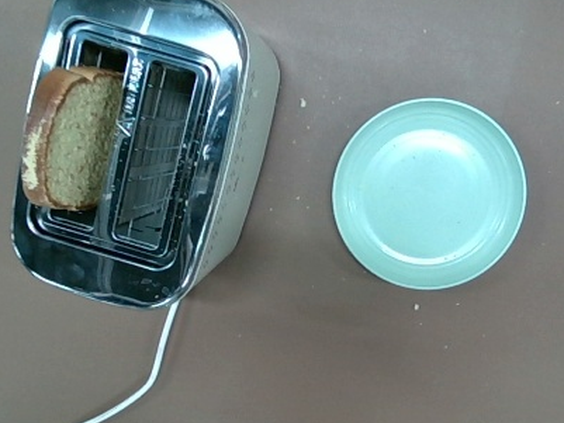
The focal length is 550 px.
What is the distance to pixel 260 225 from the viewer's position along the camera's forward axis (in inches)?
23.76

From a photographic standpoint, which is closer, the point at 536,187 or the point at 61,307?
the point at 536,187

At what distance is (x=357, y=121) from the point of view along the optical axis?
1.879ft

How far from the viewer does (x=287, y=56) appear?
22.60 inches

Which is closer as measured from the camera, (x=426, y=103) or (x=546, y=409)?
(x=426, y=103)

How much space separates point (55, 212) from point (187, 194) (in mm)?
104

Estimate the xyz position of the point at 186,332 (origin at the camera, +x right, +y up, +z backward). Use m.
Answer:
(-0.109, -0.139, -0.633)

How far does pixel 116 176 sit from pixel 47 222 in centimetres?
6.6

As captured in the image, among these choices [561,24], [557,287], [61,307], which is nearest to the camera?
[561,24]

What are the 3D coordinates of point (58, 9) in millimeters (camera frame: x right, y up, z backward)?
(-159, 145, -412)

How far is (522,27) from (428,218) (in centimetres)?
21.6

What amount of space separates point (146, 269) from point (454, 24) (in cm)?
38.2

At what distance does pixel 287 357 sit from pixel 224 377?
0.258ft

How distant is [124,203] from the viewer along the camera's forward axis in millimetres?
437

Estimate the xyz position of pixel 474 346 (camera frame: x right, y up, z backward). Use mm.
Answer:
(217, -152, -589)

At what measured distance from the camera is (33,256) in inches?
17.46

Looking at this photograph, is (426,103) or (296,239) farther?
(296,239)

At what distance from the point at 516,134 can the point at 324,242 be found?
234 mm

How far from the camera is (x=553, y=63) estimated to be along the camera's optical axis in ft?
1.762

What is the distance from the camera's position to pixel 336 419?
2.048 feet

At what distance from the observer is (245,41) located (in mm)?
403

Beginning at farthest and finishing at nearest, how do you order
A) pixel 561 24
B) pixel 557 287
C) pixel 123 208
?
pixel 557 287 → pixel 561 24 → pixel 123 208

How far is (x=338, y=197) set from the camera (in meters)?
0.568
